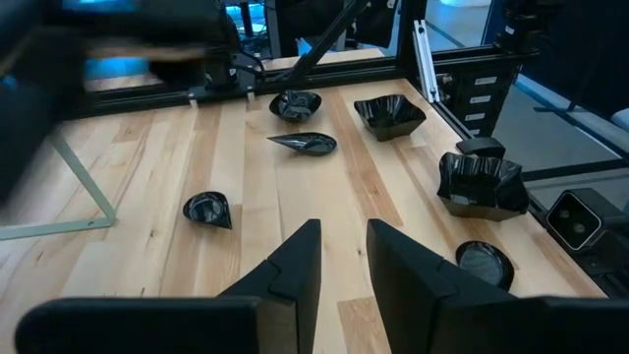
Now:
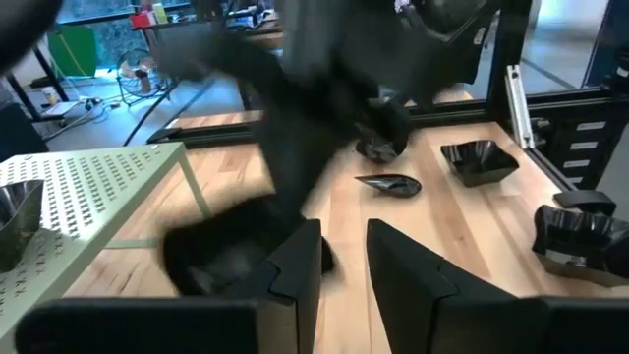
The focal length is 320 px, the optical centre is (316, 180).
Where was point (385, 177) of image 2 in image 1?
[300, 136]
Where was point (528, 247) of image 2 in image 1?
[434, 193]
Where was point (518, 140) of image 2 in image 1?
[425, 94]
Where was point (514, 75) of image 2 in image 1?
[420, 30]
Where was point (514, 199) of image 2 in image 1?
[422, 149]
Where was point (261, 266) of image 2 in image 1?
on the gripper
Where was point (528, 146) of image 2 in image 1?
[434, 99]
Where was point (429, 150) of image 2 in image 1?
[344, 107]
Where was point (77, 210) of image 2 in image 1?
out of view
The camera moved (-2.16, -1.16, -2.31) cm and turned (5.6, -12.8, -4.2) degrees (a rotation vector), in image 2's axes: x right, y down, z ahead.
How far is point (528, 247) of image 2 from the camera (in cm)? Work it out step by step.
Match in image 1: (434, 193)
Lens distortion: small
With the camera's turn undone = (434, 193) rotated by (-5.6, 12.8, 4.2) degrees = (523, 241)
Disparity in y = 241 − 247 = -6 px, too small to triangulate
Depth ≈ 36.2 cm
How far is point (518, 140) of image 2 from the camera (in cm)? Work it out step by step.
Match in image 1: (425, 94)
Lens distortion: small
With the camera's turn undone = (425, 94) rotated by (-5.6, 12.8, 4.2) degrees = (515, 131)
Disparity in y = 131 − 140 = -9 px, too small to triangulate
Depth ≈ 54.4 cm
